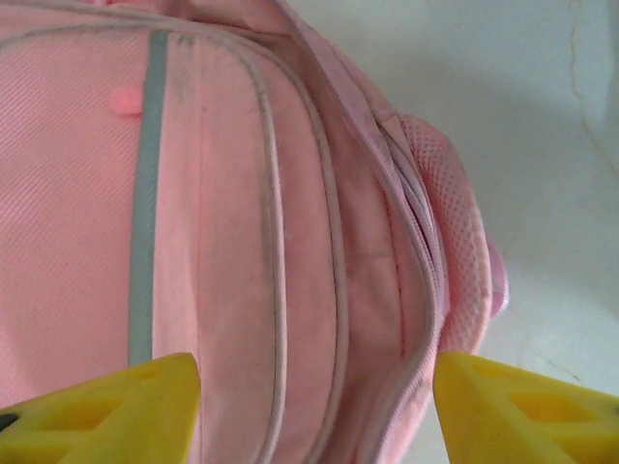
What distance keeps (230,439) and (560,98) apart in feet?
0.98

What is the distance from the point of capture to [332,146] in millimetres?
186

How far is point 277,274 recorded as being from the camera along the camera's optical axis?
15.5 centimetres

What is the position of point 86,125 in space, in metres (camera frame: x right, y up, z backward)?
(-0.100, 0.048, -0.169)

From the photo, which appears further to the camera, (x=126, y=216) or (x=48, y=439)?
(x=126, y=216)

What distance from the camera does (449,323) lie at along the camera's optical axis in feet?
0.56

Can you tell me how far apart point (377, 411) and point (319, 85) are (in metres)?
0.15

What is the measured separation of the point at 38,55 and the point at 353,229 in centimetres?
17.2

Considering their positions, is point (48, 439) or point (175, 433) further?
point (175, 433)

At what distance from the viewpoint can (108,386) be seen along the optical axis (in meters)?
0.07

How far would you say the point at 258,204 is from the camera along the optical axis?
160mm

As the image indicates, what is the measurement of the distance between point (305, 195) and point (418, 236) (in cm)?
5.2

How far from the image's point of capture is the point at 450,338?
0.17 meters

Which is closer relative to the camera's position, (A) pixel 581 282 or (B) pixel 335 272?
(B) pixel 335 272

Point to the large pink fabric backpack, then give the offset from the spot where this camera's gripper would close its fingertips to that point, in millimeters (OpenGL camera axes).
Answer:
(221,241), offset (-38, 31, -64)

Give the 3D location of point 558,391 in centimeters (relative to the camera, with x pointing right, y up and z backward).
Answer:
(4.6, -3.0, -7.0)

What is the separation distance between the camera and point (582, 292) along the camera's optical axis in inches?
9.31

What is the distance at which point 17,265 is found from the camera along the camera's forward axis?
0.15 m
